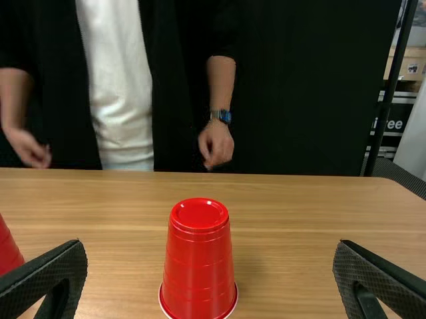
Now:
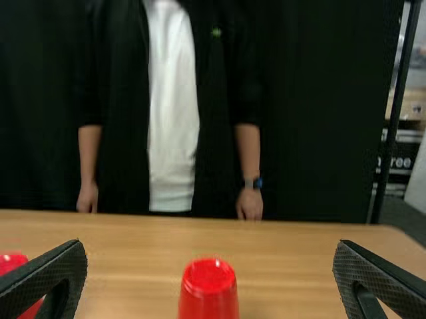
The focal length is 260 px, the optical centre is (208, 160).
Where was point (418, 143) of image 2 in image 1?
[411, 105]
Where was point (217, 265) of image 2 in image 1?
[209, 203]
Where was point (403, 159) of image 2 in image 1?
[395, 121]
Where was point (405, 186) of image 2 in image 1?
[395, 148]
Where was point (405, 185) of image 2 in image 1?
[395, 147]
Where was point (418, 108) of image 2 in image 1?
[414, 68]
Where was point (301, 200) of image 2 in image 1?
[294, 157]
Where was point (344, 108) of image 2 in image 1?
[343, 58]
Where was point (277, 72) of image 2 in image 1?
[273, 16]
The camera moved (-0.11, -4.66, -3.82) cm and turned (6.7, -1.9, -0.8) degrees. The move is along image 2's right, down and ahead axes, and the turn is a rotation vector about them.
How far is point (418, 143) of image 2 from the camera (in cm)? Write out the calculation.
Match in image 1: (411, 105)
Lens distortion: small
Without the rotation = (411, 105) rotated by (-6.7, 1.9, 0.8) degrees = (422, 138)
Parallax in y = 138 - 143 = -5 px, too small to triangulate
Depth: about 202.3 cm
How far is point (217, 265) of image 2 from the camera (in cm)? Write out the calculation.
Match in image 1: (209, 203)
Lens distortion: small
Without the rotation = (209, 203) rotated by (-6.7, 1.9, 0.8) degrees = (217, 235)
Parallax in y = 235 - 265 = -30 px
Pixels from centre = 235 - 160 = 75 px
Depth = (focal length * move down - pixels from centre * move ahead) / parallax = (260 * (-4.66) - 75 * (-3.82)) / (-30) = (-1211.6 - (-286.5)) / (-30) = -925.1 / (-30) = 30.8 cm
